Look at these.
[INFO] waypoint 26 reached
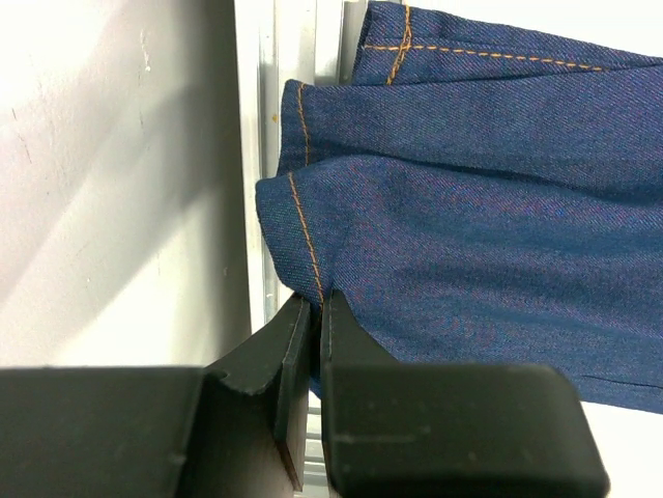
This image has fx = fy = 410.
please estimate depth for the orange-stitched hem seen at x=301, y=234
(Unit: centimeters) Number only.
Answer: 12.9
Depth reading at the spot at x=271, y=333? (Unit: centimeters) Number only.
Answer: 10.0
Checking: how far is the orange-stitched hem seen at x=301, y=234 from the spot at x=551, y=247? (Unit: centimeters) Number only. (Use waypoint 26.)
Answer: 9.4
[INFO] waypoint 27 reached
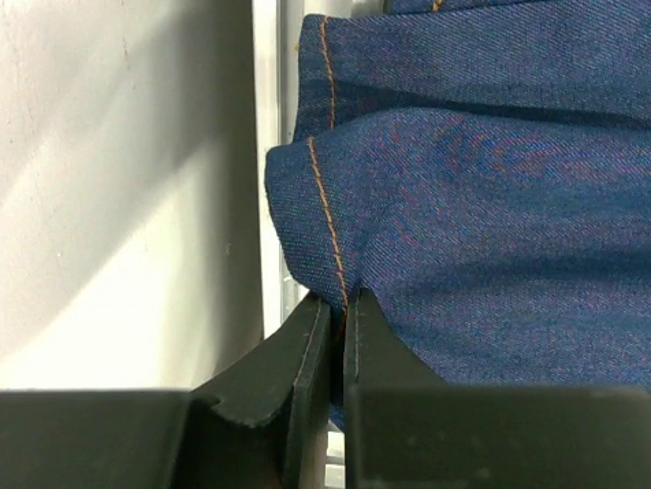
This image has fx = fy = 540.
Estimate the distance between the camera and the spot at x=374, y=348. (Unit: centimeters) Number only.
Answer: 9.7
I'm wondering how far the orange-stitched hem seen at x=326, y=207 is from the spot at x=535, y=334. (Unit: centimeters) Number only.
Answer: 7.5
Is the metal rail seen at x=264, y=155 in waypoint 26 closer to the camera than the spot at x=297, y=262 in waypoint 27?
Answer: no
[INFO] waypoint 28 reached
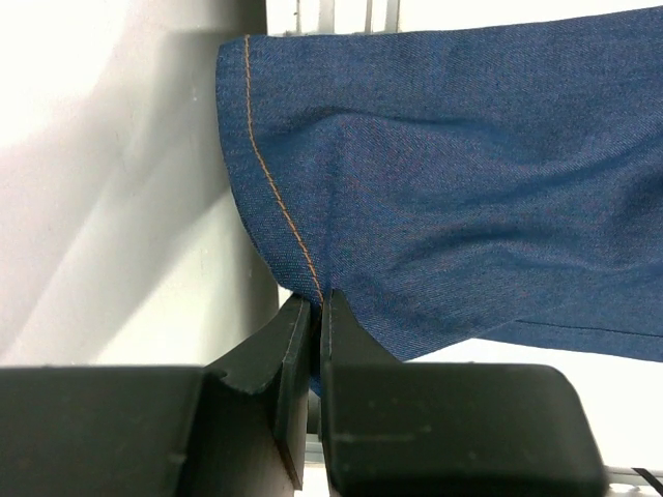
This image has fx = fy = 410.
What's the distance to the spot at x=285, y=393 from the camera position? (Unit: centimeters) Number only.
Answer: 7.9
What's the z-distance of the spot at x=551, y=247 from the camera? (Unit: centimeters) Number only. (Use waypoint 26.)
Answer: 15.0
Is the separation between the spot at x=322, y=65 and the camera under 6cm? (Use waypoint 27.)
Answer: no
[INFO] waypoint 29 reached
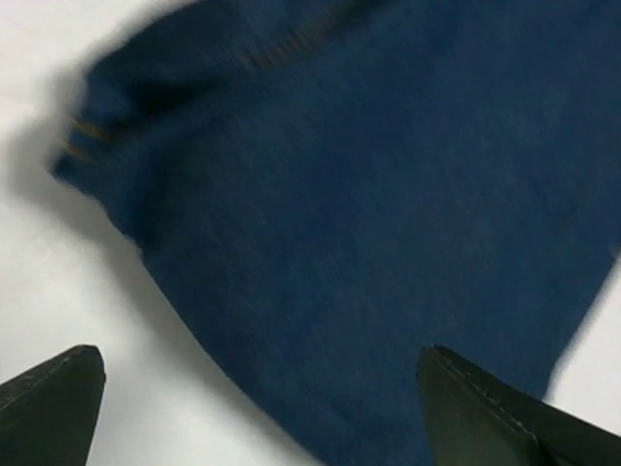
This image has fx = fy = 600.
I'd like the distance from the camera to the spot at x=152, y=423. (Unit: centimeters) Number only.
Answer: 21.2
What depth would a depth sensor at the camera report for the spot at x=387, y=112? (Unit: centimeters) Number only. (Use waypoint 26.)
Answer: 13.5
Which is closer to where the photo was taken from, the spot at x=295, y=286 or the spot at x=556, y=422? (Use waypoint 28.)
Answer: spot at x=556, y=422
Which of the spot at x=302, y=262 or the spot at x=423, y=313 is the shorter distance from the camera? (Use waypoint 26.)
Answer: spot at x=302, y=262
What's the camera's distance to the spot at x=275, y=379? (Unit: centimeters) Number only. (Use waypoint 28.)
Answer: 7.1
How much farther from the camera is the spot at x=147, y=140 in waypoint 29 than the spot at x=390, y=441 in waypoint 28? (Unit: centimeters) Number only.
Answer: 15.3
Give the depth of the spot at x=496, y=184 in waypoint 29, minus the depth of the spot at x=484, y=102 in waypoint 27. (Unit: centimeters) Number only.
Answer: 13.3
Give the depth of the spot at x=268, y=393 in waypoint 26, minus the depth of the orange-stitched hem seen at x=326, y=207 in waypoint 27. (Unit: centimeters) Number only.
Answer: -7.4
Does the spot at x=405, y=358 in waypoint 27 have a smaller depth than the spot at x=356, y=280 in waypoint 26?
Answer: yes
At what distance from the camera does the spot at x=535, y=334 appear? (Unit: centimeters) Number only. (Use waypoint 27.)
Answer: 15.6
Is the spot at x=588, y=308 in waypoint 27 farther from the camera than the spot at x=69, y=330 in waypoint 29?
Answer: no
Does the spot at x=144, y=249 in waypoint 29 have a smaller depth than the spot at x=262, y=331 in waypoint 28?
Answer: no
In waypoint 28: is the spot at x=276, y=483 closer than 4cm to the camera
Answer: no
